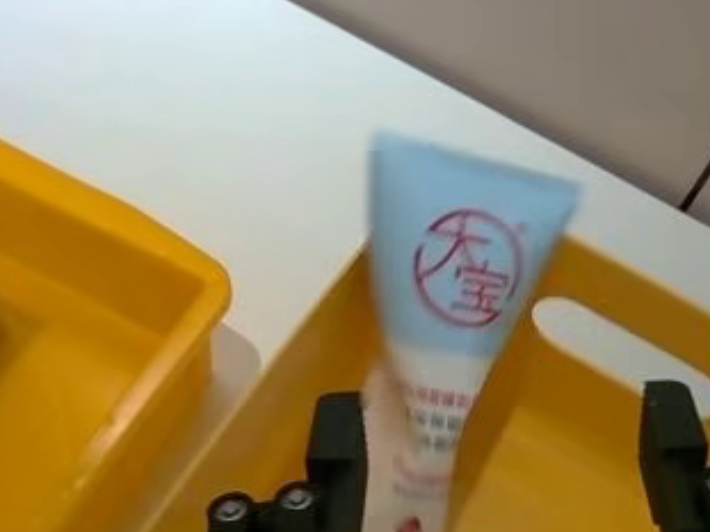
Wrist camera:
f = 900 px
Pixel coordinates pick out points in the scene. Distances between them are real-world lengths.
Query: Length of the straight line joining point <412, 97> and point <156, 55>? Round it. Use a full sentence.
Result: Between point <412, 97> and point <156, 55>, the distance is 13 cm.
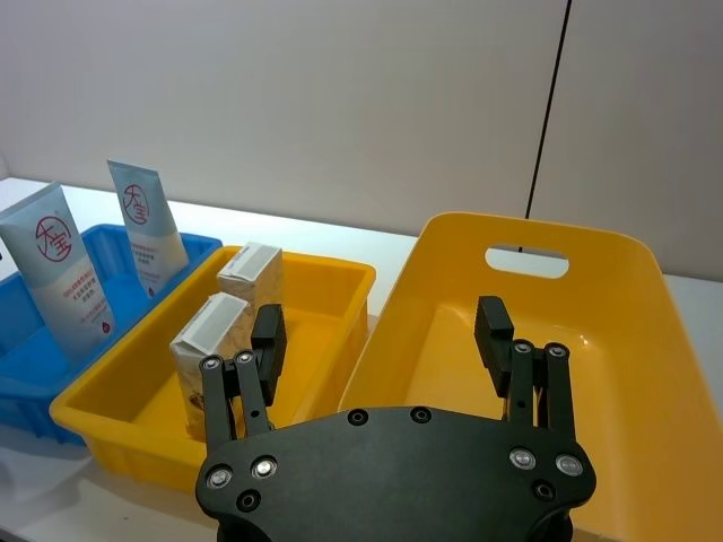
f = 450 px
Query: Length of the straight line joining point <120, 183> and point <523, 263>? Round it. Use a full sentence.
Result: Between point <120, 183> and point <523, 263>, the distance is 47 cm.
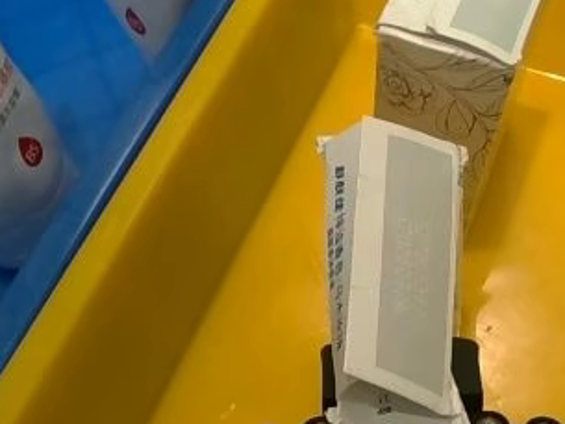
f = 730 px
Query: Length of the straight line joining point <371, 369> and point <252, 354>? Round it. Use a full sentence.
Result: Between point <371, 369> and point <252, 354>, the distance is 12 cm.
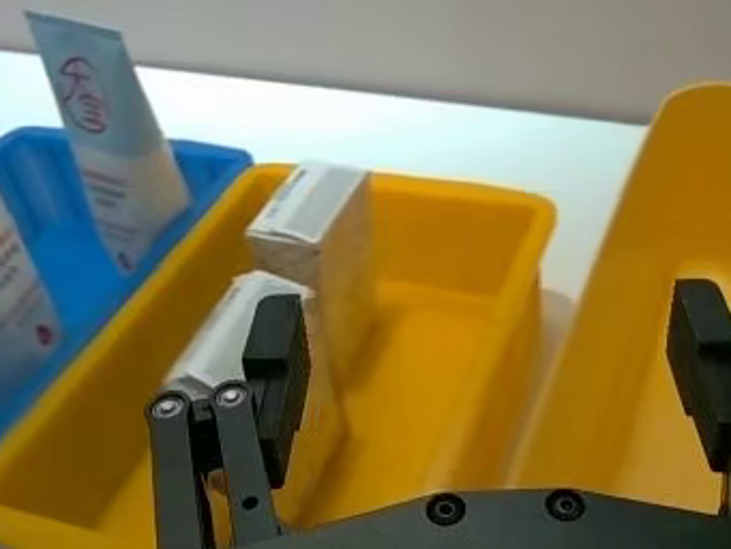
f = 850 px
Query: Length of the straight line joining point <481, 99> and point <133, 350>? Round it. Use a full sentence.
Result: Between point <481, 99> and point <133, 350>, the distance is 34 cm.
